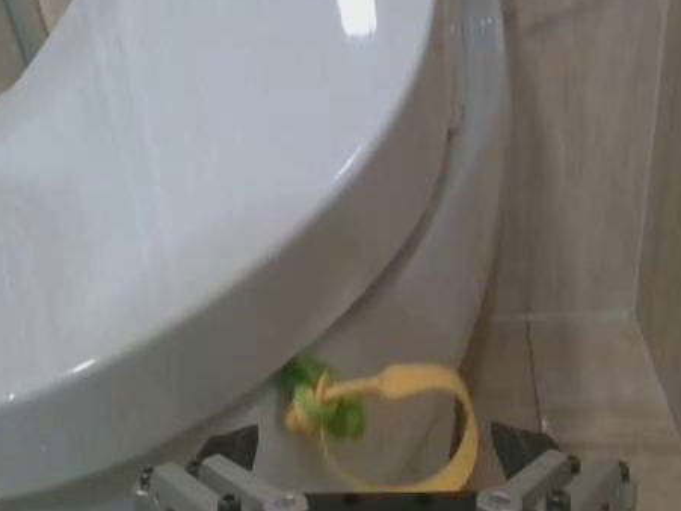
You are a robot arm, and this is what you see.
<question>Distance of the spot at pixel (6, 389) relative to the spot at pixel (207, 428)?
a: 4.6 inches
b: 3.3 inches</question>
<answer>b</answer>
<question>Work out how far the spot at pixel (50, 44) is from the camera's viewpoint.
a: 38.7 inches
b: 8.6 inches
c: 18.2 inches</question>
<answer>c</answer>
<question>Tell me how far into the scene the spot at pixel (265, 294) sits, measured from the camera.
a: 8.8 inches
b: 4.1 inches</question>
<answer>a</answer>
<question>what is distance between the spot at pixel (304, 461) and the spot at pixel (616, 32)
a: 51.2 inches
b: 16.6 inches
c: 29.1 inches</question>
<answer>c</answer>
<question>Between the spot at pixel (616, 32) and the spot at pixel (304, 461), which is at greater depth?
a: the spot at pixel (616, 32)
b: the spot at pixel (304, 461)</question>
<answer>a</answer>
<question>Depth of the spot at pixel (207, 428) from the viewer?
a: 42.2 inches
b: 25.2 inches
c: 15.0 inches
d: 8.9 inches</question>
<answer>d</answer>
